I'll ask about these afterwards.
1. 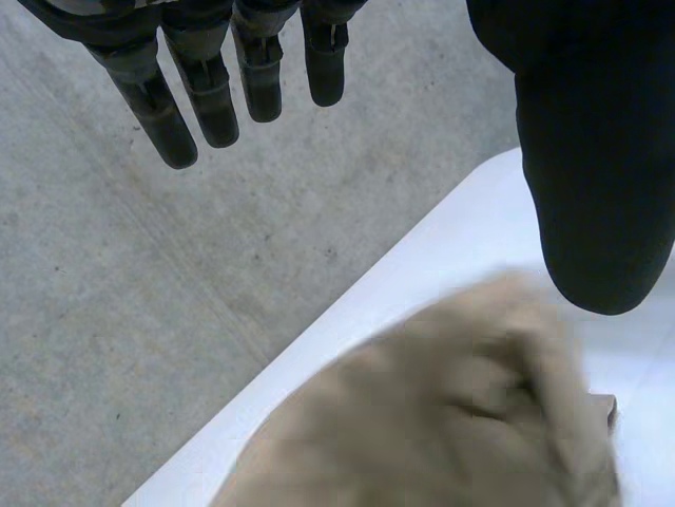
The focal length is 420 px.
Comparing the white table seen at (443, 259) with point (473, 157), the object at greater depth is point (473, 157).
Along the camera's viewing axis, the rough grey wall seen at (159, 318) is 63.2 cm out.
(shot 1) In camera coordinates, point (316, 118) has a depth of 77.2 cm.
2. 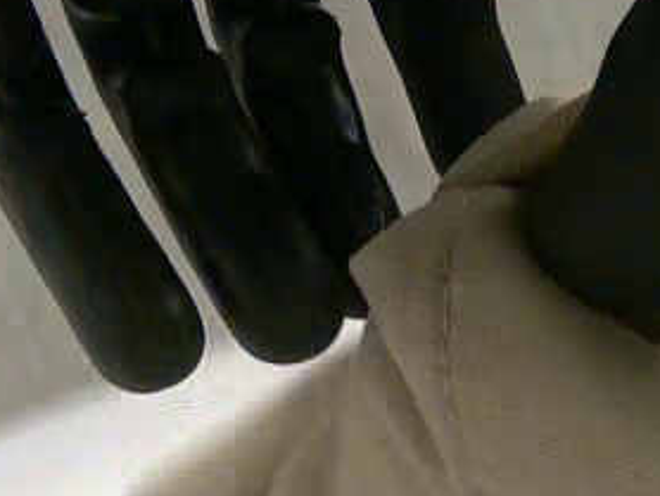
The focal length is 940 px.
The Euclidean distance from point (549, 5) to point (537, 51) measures 3.2 cm.
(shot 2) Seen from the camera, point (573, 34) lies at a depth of 68.4 cm.
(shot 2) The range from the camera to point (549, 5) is 67.7 cm.
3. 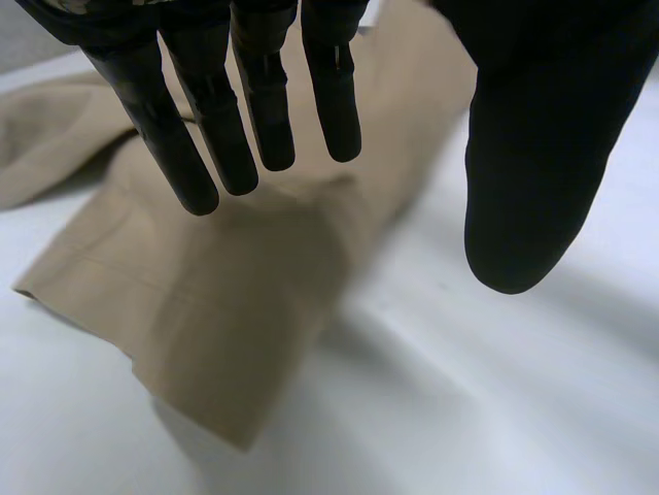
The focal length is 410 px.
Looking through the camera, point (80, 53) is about 67.4 cm away.
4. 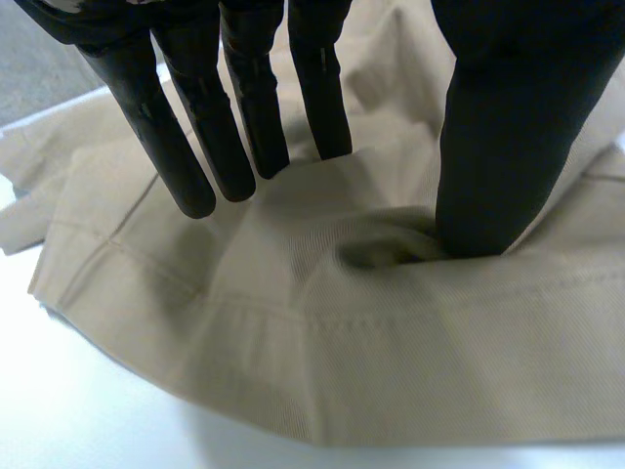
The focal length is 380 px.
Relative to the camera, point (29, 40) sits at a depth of 58.8 cm.
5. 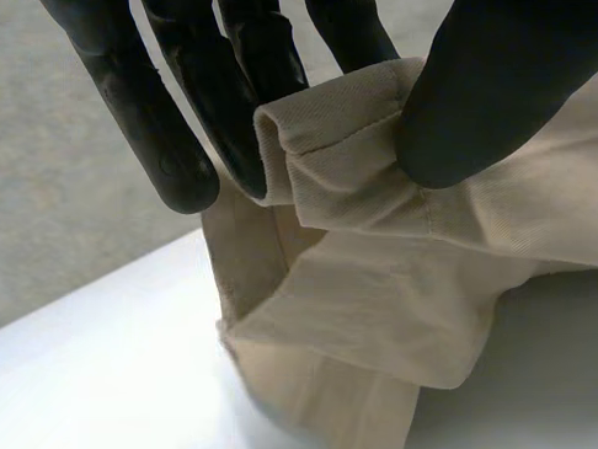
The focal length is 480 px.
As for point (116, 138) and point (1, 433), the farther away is point (116, 138).
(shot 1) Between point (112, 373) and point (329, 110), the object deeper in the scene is point (329, 110).
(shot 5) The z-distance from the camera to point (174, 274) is 67.3 cm.
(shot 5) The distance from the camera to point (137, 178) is 74.3 cm.
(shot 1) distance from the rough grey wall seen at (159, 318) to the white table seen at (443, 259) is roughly 43.6 cm
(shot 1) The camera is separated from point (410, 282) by 60.2 cm.
